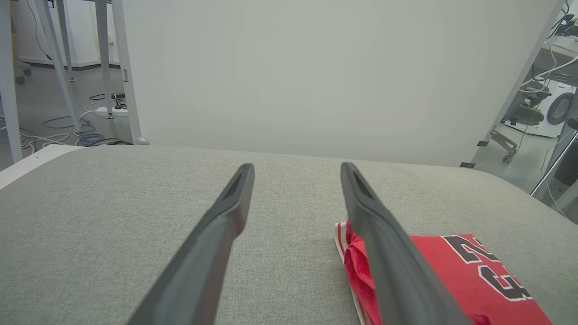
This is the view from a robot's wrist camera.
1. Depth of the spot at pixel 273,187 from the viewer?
37.1 centimeters
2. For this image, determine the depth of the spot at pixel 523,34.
60.5 centimeters
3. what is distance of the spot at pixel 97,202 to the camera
29.1 centimeters
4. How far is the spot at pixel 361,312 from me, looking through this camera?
21.3 centimeters
